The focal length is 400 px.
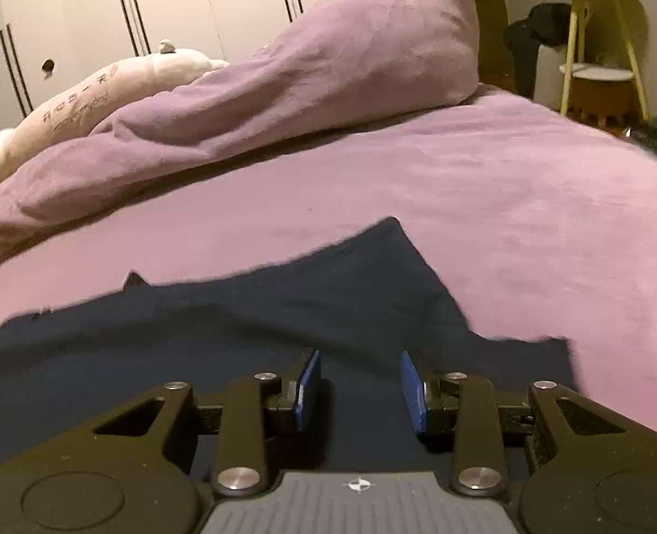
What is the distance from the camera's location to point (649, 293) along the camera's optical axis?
172 mm

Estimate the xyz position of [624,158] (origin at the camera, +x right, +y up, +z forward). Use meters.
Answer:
(0.280, 0.103, 0.302)

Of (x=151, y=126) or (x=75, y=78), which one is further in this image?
(x=75, y=78)

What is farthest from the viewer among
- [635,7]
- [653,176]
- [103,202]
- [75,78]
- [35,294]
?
[75,78]

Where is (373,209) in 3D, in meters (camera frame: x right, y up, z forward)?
(0.038, 0.048, 0.337)

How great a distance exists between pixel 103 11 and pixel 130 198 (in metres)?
1.79

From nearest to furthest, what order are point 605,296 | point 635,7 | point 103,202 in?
point 605,296
point 103,202
point 635,7

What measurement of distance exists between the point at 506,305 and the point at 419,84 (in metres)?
0.40

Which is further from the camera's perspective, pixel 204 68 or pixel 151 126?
pixel 204 68

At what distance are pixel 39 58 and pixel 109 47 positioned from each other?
469 mm

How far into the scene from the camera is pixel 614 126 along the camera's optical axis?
62.40 inches

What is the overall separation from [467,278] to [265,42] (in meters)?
1.98

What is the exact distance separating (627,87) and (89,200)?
2156 millimetres

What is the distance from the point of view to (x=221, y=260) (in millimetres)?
337

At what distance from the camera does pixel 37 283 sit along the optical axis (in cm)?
45.0

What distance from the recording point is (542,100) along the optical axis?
1829 mm

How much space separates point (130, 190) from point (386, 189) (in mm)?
428

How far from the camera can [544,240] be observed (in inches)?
9.51

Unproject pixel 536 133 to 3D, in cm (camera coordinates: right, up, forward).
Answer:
(22.8, 14.8, 38.9)

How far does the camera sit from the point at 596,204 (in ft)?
0.84

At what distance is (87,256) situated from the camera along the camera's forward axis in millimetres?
459

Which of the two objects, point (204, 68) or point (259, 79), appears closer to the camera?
point (259, 79)

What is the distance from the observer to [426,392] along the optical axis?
0.322 ft
